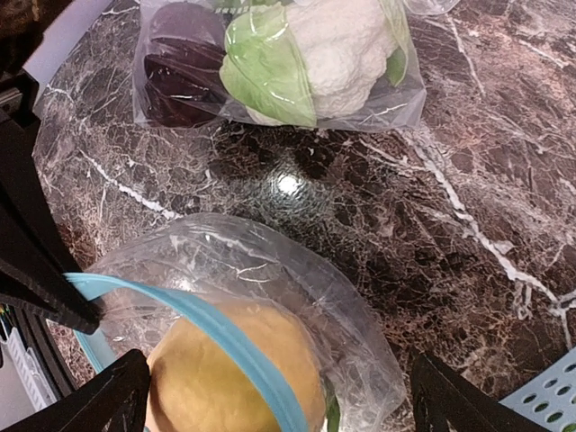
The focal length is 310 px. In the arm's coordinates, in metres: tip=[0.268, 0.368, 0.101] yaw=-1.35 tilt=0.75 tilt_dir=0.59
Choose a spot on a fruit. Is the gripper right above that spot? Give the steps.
Fruit: pixel (208, 388)
Going straight down, the gripper lands at: (280, 373)
Error right in the image ≈ -0.016 m
Error up in the image ≈ -0.003 m
Image right, in the arm's axes = (cos(yaw), sin(yaw)) = (cos(-1.35), sin(-1.35)) = (0.219, -0.976)
Image up, in the arm's axes = (-sin(yaw), cos(yaw)) = (0.976, 0.219)
Move = error right × image right + error up × image up = -0.016 × (0.219, -0.976) + (-0.003) × (0.976, 0.219) = (-0.006, 0.015) m
Target = tip + move = (0.268, 0.368) + (-0.006, 0.015) = (0.262, 0.383) m
Length of the move = √((-0.006)² + 0.015²) = 0.016 m
Lined up (within 0.02 m)? 0.016 < 0.02, so yes
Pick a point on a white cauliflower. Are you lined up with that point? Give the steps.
White cauliflower: pixel (346, 40)
Going straight down, the gripper lands at: (280, 373)
Error right in the image ≈ 0.030 m
Error up in the image ≈ 0.137 m
Image right, in the arm's axes = (cos(yaw), sin(yaw)) = (cos(-1.35), sin(-1.35)) = (0.219, -0.976)
Image up, in the arm's axes = (-sin(yaw), cos(yaw)) = (0.976, 0.219)
Move = error right × image right + error up × image up = 0.030 × (0.219, -0.976) + 0.137 × (0.976, 0.219) = (0.140, 0.001) m
Target = tip + move = (0.268, 0.368) + (0.140, 0.001) = (0.408, 0.369) m
Length of the move = √(0.140² + 0.001²) = 0.140 m
Lined up (within 0.02 m)? 0.140 ≥ 0.02, so no
